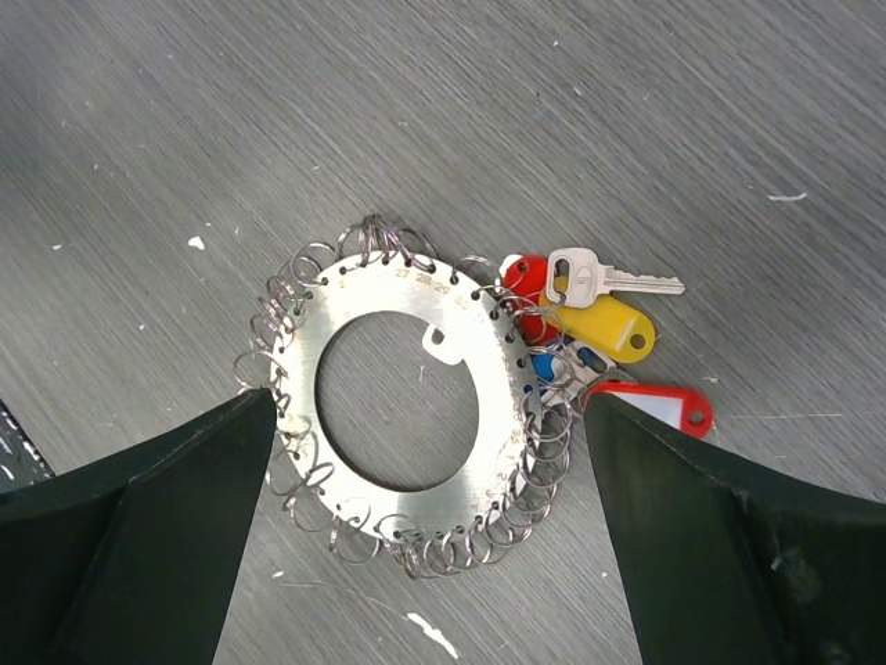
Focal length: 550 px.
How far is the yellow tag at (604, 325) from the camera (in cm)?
22.2
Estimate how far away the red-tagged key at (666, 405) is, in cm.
21.1
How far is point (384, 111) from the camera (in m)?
0.246
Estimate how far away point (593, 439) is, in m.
0.143
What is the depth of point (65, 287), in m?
0.326
